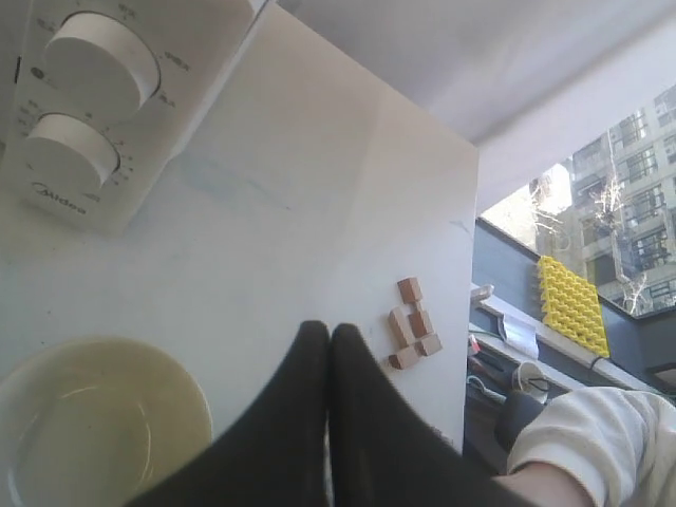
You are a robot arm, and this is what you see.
Q1. Can you tell me which is farther away, the spot at [353, 345] or the spot at [125, 30]?
A1. spot at [125, 30]

Q2. Measure the straight-line distance from the spot at [78, 239] to the spot at [235, 230]. (Unit: inches) Number only.
A2. 5.1

Q3. Work out how far the spot at [72, 182] is from the camera's viewpoint. (Unit: inches) Number only.
A3. 11.8

Q4. Between the spot at [125, 30] and the spot at [72, 323], what's the distance in inches? Number only.
A4. 8.9

Q5. Tell me whether the spot at [235, 230] is closer to the camera than the spot at [78, 239].
A5. nope

Q6. I'd like the distance from the camera to the spot at [72, 323]. (Unit: inches) Number only.
A6. 14.3

Q7. How far is the spot at [353, 345] located from the spot at [301, 354] in inches? Number only.
A7. 0.4

